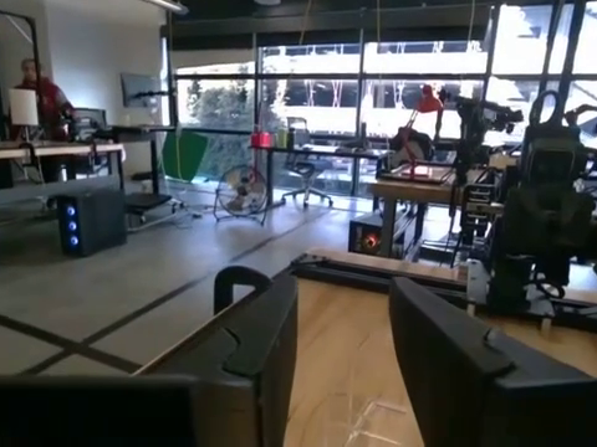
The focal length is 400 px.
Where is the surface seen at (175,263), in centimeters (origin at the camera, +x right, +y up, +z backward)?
(-93.8, -31.1, -312.0)

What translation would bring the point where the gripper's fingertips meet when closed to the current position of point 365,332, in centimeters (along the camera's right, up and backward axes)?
(8.2, -13.5, -46.3)

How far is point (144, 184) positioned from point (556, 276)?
4.644 metres

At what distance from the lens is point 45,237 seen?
11.958 feet

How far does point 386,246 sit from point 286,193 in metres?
2.826

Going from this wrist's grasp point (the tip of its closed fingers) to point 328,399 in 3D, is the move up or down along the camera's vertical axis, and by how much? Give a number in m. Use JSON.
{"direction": "down", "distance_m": 0.170}

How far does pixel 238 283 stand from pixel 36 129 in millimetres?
3280

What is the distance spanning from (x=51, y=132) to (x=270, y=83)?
2174 millimetres

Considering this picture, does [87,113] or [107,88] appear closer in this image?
[87,113]

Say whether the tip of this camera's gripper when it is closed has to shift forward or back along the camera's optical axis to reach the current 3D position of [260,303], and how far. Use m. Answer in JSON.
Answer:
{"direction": "back", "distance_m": 0.022}

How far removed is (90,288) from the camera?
265.6 centimetres

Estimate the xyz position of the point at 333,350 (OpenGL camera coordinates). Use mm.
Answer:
(47, -166, -524)

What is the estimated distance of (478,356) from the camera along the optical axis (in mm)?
63

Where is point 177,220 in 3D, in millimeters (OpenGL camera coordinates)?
(-1288, 32, -4334)

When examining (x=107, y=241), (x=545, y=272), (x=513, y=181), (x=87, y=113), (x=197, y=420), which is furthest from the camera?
(x=87, y=113)

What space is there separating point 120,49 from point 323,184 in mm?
2668

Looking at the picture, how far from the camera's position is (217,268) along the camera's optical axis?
3046 mm

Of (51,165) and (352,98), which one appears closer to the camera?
(51,165)

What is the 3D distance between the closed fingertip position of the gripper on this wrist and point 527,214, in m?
0.440

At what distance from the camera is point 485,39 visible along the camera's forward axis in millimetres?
3555

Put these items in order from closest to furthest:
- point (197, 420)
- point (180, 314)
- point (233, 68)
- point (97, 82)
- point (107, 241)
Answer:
point (197, 420) < point (180, 314) < point (107, 241) < point (97, 82) < point (233, 68)

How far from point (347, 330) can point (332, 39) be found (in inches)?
161.02

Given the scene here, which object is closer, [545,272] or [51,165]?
[545,272]

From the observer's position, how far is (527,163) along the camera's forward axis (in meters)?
0.481

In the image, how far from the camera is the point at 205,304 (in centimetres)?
246.9

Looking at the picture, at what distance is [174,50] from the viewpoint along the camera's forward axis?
4824 millimetres

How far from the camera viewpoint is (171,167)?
5013mm
